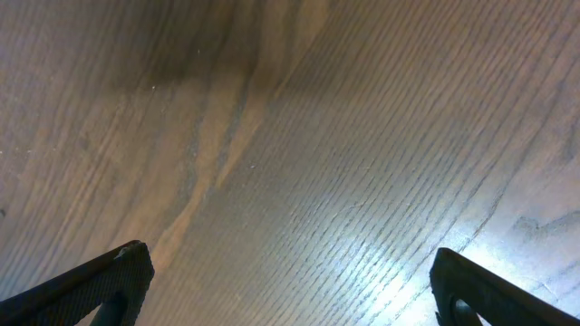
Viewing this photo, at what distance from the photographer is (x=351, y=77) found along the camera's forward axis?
191 millimetres

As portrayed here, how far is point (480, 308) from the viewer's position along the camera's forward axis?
0.236 ft

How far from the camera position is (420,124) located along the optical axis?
0.192 meters

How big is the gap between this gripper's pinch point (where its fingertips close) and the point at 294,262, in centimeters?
12.8

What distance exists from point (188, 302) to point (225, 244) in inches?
2.32

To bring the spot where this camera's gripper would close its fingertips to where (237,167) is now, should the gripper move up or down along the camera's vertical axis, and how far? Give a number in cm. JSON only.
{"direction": "up", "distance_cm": 3.0}

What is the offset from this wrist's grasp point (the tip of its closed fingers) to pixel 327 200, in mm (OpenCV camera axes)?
(28, -8, 112)

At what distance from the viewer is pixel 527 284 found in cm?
20.4

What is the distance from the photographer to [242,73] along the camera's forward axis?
197 mm

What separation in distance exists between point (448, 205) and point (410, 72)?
0.093 m

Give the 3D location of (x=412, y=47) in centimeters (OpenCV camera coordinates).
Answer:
(7.9, -7.2, 18.5)

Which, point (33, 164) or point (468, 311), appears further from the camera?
point (33, 164)

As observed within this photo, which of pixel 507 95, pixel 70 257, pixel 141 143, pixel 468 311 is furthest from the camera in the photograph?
pixel 70 257

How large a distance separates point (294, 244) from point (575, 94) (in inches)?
8.05

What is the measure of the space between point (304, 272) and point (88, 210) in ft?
0.565

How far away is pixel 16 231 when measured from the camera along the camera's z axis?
0.234 meters

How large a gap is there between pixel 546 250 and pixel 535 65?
124 mm

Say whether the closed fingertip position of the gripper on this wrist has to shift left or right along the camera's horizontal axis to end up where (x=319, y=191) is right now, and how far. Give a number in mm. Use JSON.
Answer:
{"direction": "right", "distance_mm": 23}

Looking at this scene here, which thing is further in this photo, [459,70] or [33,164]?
[33,164]

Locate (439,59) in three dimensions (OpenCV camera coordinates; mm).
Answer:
(96, -65, 185)

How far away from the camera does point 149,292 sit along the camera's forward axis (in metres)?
0.233

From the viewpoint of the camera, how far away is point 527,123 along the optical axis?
0.610 feet

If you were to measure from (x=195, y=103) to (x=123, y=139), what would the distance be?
61 millimetres

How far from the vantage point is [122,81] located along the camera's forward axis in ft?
0.676

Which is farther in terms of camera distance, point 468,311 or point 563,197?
point 563,197

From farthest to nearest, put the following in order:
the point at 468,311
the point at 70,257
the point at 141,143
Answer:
the point at 70,257 > the point at 141,143 > the point at 468,311

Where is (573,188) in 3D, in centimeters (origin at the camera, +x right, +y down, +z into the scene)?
(18.6, 1.8, 19.0)
